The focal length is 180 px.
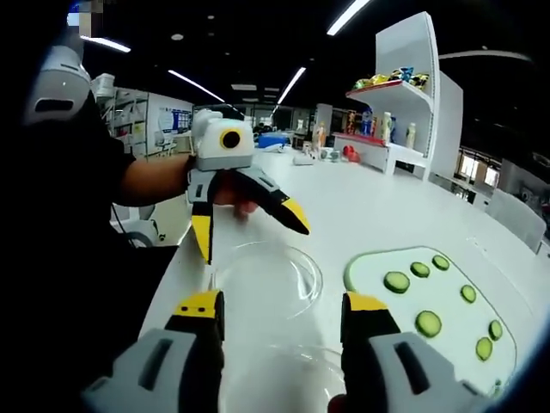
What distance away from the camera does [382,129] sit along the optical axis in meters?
0.84

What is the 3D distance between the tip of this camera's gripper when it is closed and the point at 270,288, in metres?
0.06

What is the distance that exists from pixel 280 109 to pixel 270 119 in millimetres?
532

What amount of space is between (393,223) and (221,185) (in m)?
0.32

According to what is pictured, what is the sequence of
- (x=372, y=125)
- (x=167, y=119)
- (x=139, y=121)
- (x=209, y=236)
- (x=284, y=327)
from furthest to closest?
(x=167, y=119)
(x=139, y=121)
(x=372, y=125)
(x=209, y=236)
(x=284, y=327)

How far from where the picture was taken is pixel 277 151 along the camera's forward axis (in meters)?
1.05

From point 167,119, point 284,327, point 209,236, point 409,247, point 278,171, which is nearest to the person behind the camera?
point 284,327

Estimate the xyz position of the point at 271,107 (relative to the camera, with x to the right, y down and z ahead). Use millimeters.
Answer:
(-488, -3750, 6023)

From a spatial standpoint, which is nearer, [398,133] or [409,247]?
[409,247]

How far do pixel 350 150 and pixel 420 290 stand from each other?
929 mm

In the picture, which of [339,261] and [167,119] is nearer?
[339,261]

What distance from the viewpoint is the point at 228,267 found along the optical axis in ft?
0.62

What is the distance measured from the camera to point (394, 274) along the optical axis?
17.3 cm

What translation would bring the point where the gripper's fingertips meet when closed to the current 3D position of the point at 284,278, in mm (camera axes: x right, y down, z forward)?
(-11, 20, 56)

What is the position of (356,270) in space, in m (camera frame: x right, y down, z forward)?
(0.083, 0.073, 0.190)

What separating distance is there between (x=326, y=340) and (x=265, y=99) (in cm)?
712.8

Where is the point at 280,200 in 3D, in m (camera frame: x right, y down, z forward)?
(-0.004, -0.009, 0.220)

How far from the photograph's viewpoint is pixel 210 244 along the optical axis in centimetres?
15.3

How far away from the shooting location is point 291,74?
4218 mm

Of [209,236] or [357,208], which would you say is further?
[357,208]

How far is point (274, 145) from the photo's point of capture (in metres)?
1.04

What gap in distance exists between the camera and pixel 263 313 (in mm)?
141

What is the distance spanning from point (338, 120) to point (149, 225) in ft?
22.40

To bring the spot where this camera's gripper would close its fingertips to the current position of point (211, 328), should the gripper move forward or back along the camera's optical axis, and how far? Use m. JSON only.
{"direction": "back", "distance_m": 0.061}

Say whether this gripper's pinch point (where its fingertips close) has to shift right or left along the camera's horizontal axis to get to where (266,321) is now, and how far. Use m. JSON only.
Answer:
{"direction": "left", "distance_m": 0.026}

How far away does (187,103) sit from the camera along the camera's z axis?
5.78 metres

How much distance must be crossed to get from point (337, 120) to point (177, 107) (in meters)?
6.20
